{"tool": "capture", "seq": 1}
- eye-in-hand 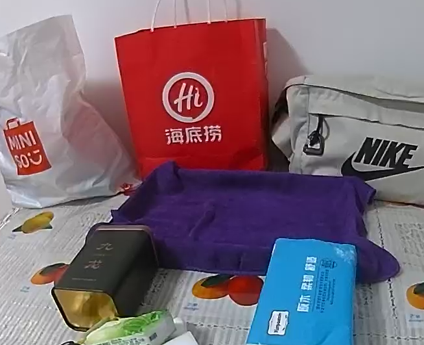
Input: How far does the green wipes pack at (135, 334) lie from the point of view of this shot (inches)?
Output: 12.5
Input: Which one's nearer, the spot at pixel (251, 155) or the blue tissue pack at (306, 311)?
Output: blue tissue pack at (306, 311)
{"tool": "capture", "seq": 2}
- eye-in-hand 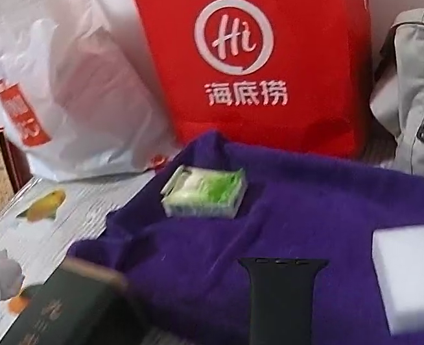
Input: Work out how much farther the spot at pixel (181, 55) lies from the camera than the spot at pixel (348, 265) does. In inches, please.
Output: 5.2
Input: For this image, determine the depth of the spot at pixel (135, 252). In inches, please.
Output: 14.8
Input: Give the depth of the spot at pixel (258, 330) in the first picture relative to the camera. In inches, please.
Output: 12.2
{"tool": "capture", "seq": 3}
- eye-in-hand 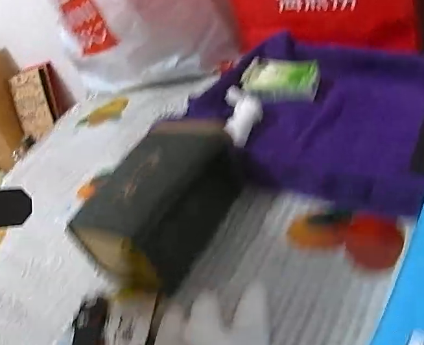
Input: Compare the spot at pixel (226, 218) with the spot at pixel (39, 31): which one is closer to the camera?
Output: spot at pixel (226, 218)
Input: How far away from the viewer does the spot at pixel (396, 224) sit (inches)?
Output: 10.2
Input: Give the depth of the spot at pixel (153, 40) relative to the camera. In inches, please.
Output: 19.5
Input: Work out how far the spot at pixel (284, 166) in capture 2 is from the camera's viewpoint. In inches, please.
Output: 16.2
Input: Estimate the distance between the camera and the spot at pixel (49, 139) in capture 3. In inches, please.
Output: 22.1
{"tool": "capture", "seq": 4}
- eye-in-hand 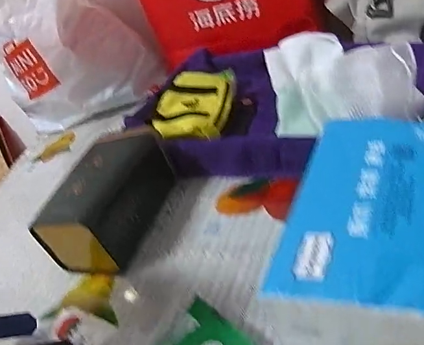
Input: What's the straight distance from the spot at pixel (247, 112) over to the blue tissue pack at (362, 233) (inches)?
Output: 10.9
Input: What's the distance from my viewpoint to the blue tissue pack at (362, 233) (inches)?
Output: 7.2
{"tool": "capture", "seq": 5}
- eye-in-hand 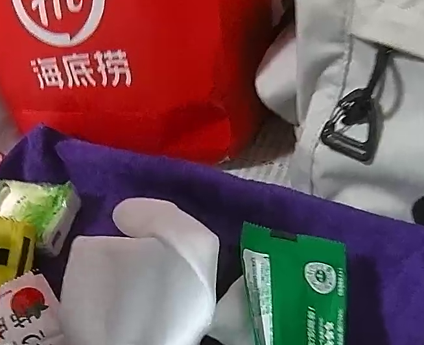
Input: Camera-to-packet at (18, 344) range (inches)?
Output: 7.7
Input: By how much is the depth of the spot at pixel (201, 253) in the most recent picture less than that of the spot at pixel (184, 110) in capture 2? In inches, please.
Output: 13.0
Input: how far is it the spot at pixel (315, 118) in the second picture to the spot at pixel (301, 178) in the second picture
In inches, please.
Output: 2.6
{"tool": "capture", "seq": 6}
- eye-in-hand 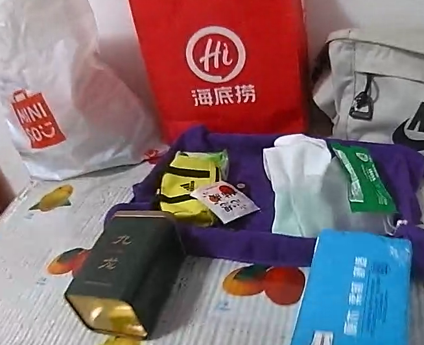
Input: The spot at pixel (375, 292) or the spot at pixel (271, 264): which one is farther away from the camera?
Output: spot at pixel (271, 264)
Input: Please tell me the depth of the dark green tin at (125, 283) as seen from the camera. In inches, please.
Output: 13.5
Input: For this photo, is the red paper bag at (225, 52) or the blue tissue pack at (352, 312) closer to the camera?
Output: blue tissue pack
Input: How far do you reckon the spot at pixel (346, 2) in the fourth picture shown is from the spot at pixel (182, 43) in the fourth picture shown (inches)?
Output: 9.1
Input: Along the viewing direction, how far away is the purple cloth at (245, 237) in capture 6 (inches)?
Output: 15.9
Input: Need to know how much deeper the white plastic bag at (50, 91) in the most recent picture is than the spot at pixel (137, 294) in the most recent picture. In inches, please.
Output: 8.0
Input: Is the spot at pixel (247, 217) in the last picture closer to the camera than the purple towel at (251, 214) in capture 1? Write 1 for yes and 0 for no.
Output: 1
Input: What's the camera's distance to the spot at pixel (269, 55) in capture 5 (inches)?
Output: 10.6
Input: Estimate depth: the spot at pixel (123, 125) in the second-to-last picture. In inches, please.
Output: 12.1
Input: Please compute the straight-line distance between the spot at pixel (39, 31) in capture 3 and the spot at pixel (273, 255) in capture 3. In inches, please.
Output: 32.7
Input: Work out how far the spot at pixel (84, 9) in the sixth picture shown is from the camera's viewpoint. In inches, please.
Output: 21.3
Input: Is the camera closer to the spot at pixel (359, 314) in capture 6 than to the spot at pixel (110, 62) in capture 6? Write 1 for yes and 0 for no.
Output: 1
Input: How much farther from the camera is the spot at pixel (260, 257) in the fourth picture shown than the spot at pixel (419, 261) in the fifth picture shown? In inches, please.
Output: 3.4
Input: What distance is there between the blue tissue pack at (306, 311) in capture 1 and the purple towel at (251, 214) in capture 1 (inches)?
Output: 10.7
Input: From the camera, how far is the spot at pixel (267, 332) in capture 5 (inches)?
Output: 6.1
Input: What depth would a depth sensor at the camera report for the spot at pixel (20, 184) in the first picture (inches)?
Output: 27.2
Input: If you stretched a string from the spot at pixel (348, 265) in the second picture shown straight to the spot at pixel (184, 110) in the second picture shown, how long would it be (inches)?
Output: 11.0
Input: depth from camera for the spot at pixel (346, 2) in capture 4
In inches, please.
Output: 18.1
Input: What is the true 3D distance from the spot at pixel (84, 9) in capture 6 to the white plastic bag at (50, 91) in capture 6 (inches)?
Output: 5.1
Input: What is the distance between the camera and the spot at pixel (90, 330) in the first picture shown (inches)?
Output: 14.0
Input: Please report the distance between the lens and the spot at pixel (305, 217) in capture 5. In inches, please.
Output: 9.2
